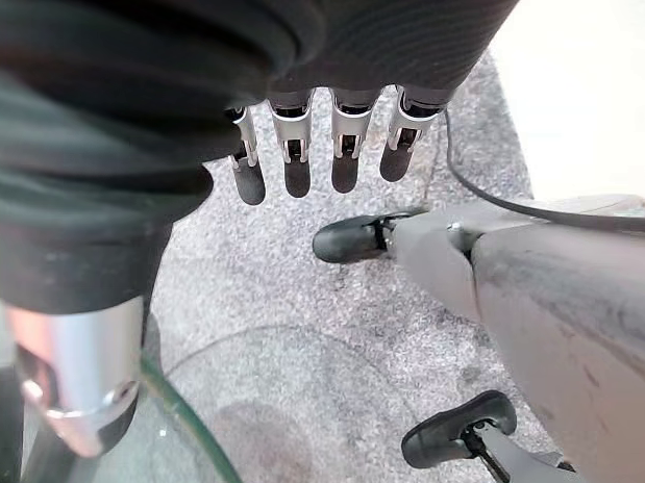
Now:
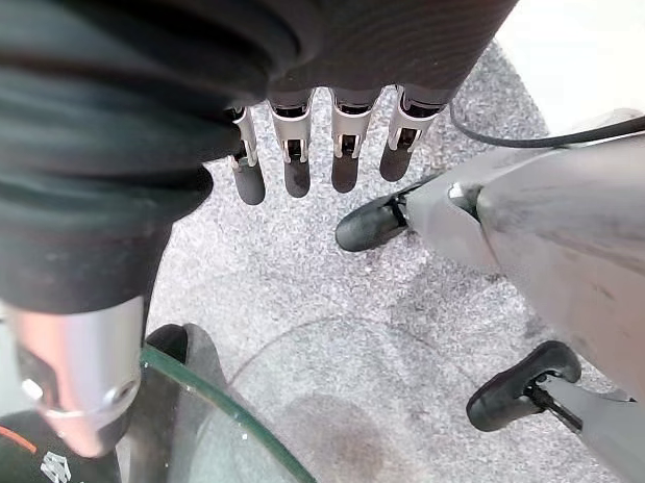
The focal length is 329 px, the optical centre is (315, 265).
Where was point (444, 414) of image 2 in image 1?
[380, 444]
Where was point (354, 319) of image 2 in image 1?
[313, 332]
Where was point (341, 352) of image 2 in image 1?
[292, 363]
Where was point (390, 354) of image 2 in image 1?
[341, 374]
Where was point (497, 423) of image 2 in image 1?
[429, 461]
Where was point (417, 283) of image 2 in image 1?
[382, 309]
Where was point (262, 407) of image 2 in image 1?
[195, 406]
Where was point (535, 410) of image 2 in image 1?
[466, 455]
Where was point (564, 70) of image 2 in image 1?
[556, 141]
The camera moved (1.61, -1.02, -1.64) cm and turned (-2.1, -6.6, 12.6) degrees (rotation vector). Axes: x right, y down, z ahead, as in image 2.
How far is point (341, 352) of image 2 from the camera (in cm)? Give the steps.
Match in image 1: (292, 363)
Lens distortion: small
With the camera's turn undone = (292, 363) rotated by (2.1, 6.6, -12.6) degrees = (350, 349)
Parallax in x = 350 - 341 = 9 px, too small to triangulate
Depth ≈ 60.8 cm
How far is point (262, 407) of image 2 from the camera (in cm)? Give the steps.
Match in image 1: (195, 406)
Lens distortion: small
With the camera's turn undone = (195, 406) rotated by (2.1, 6.6, -12.6) degrees = (268, 406)
Parallax in x = 268 - 262 = 6 px, too small to triangulate
Depth ≈ 65.2 cm
